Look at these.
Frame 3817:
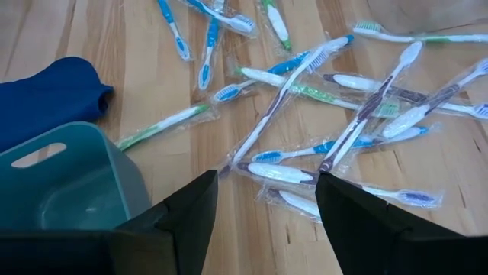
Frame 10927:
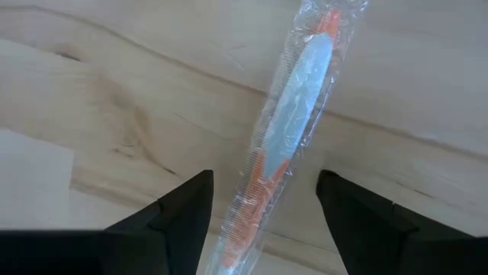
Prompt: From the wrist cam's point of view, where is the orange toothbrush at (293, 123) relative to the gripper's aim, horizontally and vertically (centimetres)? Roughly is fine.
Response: Right: 1 cm and up: 3 cm

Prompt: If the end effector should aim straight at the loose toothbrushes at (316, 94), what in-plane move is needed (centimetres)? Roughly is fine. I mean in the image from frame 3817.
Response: Right: 7 cm and up: 0 cm

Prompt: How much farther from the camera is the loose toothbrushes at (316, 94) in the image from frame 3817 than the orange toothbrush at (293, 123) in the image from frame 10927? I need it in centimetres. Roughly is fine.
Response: 18 cm

